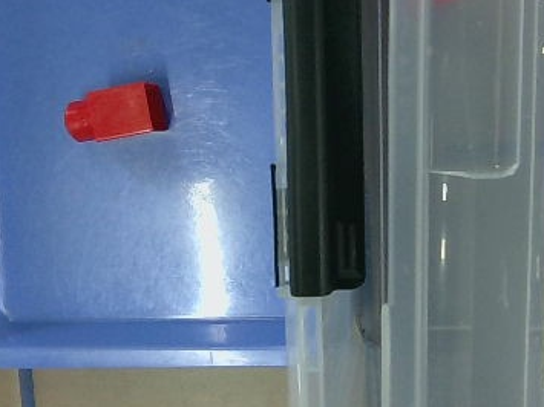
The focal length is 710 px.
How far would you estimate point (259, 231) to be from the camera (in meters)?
0.47

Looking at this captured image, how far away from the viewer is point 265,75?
17.92 inches

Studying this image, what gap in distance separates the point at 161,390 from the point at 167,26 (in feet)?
0.80

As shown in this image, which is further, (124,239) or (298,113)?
(124,239)

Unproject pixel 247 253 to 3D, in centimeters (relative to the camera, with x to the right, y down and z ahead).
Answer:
(-1.6, 3.3, 47.2)

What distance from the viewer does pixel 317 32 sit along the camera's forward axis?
0.28 m

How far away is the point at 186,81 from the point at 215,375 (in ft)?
0.65

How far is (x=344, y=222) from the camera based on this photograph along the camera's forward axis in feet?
0.96

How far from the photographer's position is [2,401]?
507mm

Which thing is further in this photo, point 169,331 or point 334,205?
point 169,331

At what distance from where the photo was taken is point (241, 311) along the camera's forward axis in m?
0.48

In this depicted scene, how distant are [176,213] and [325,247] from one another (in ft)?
0.67

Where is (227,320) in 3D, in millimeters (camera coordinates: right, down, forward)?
(-29, 78, 478)

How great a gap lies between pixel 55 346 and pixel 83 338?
0.02m

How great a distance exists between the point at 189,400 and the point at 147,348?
5.5 centimetres

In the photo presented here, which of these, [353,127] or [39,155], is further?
[39,155]

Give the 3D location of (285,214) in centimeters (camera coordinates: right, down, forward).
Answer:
(0.6, 0.5, 30.0)

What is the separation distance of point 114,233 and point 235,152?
0.10 metres

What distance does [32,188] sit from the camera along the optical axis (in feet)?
1.58

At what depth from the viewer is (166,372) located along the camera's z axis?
1.607 feet

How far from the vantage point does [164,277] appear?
0.48m
